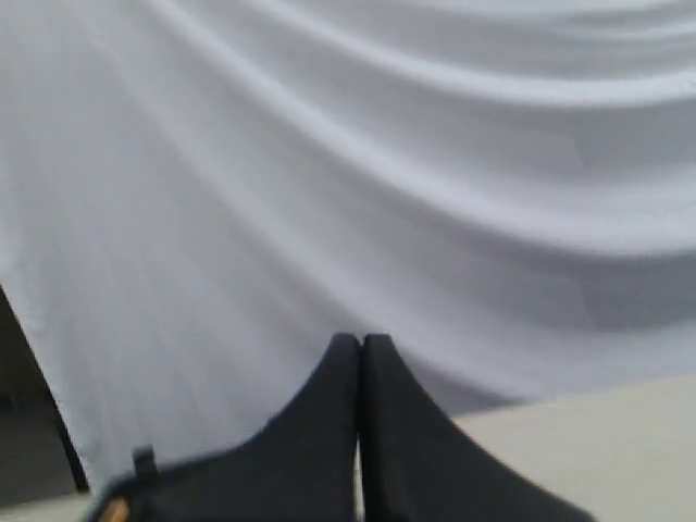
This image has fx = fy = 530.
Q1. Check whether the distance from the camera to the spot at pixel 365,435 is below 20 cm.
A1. yes

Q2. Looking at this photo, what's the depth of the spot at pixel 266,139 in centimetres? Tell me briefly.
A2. Looks like 80.0 cm.

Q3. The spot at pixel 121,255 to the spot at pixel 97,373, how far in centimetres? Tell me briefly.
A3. Straight line: 20.6 cm.

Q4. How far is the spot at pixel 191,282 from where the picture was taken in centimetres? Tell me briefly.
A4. The camera is 86.6 cm from the spot at pixel 191,282.

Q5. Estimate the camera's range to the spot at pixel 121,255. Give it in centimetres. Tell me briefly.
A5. 84.5 cm from the camera.

